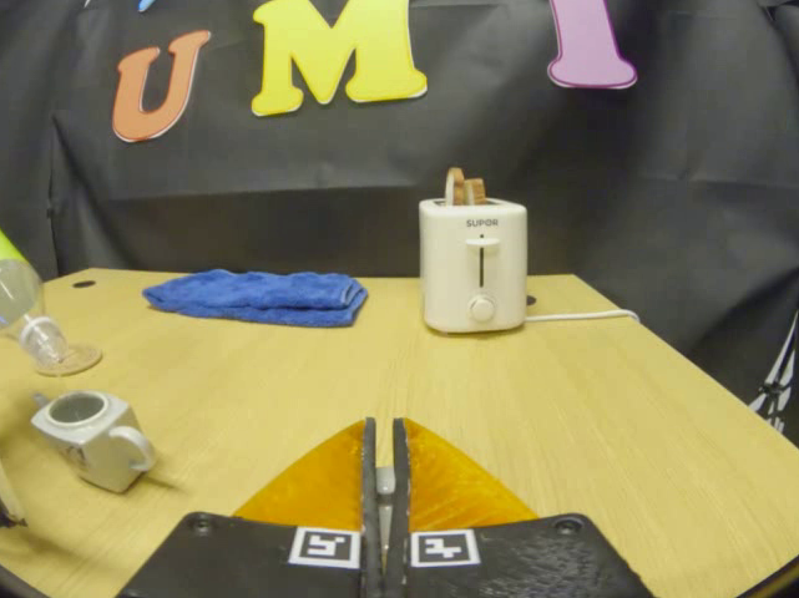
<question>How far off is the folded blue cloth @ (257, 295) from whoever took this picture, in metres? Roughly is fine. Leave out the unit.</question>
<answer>0.55</answer>
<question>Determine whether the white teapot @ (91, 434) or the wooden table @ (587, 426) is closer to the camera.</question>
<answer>white teapot</answer>
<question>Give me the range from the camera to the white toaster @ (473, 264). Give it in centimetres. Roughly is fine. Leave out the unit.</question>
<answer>44</answer>
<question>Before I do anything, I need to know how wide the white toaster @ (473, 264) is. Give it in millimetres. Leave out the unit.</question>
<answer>124</answer>
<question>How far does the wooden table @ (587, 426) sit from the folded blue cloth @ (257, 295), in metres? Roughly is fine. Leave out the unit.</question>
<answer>0.47</answer>
